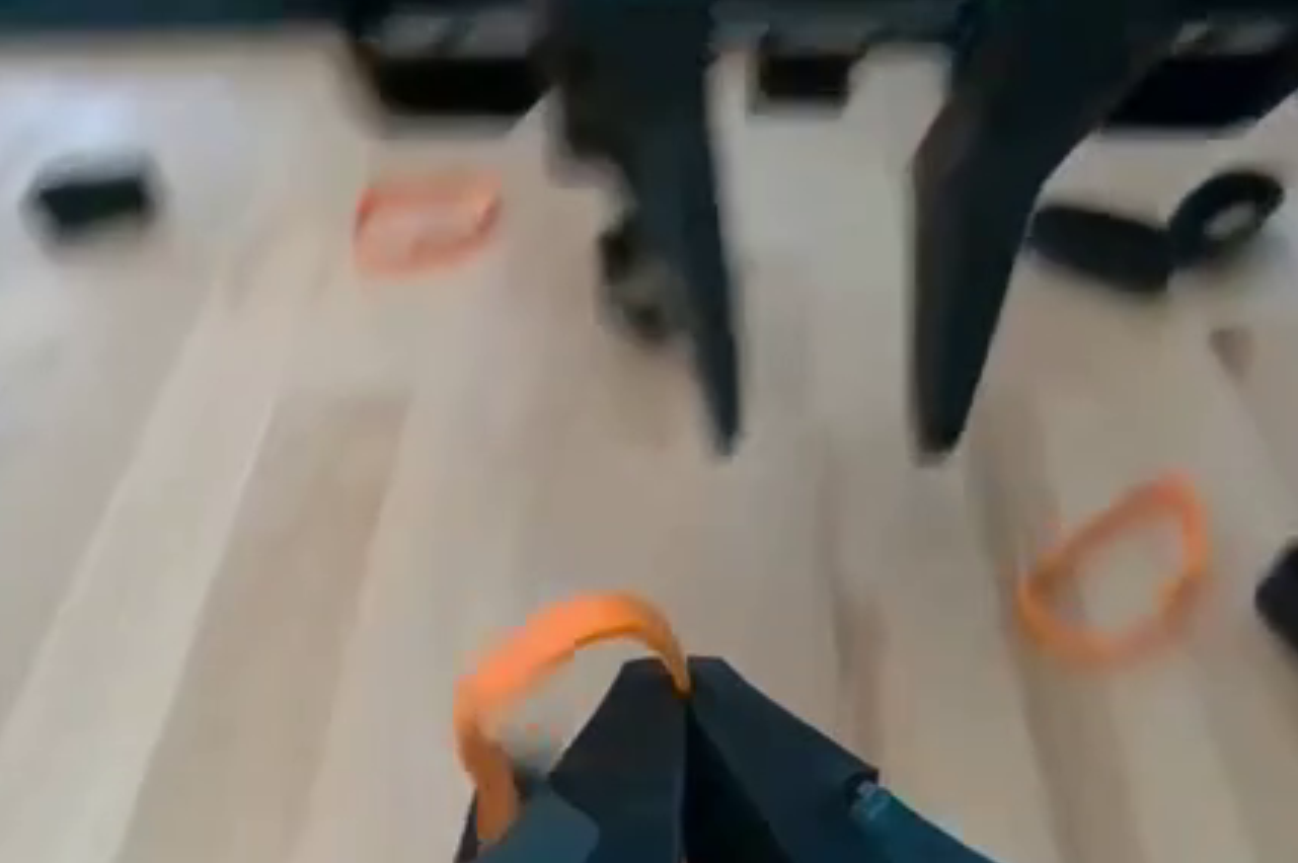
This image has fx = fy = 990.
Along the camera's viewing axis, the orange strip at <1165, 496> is 0.301 metres out.
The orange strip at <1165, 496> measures 0.040 metres across.
